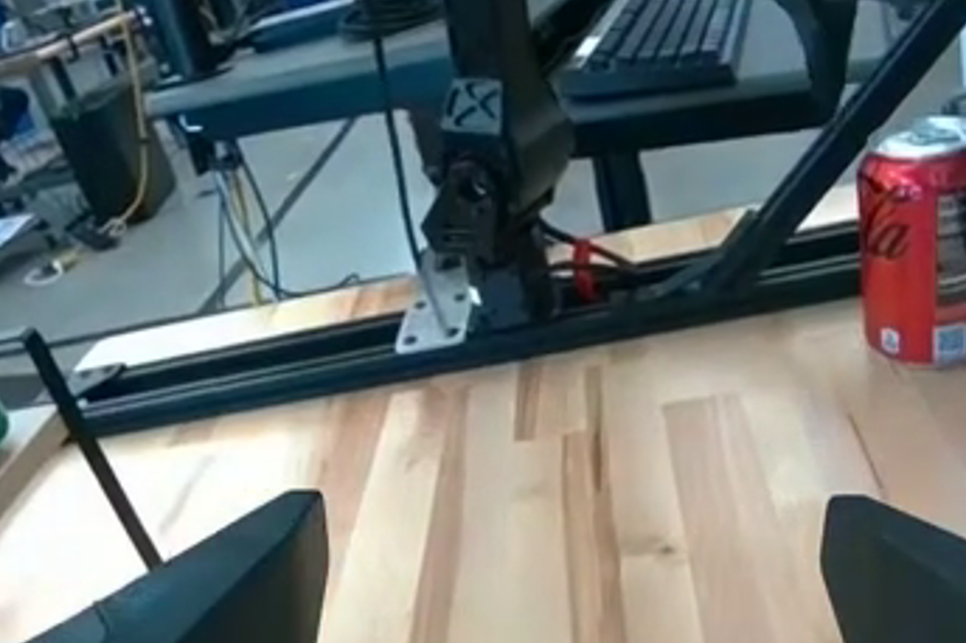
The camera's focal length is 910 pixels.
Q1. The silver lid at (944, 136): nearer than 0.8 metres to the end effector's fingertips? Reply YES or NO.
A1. YES

